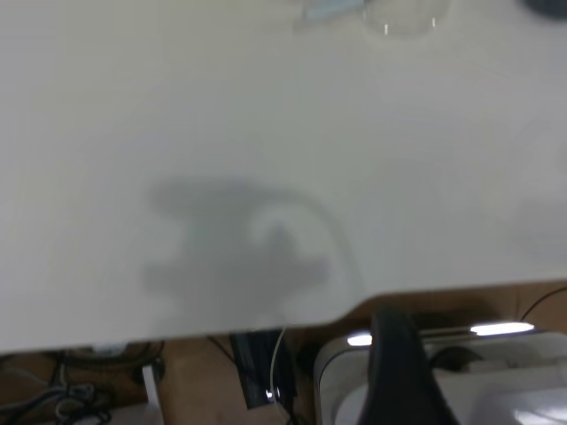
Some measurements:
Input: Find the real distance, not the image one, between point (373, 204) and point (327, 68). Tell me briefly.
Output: Taking depth into account, point (373, 204) and point (327, 68) are 0.135 meters apart.
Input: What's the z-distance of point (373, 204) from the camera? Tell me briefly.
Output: From the viewpoint of this photo, point (373, 204) is 0.517 meters away.
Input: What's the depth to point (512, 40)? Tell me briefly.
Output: The estimated depth of point (512, 40) from the camera is 0.519 meters.
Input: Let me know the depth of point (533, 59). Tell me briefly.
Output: Along the camera's viewing axis, point (533, 59) is 0.521 meters out.
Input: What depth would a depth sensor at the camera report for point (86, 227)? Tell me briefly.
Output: Seen from the camera, point (86, 227) lies at a depth of 0.500 meters.
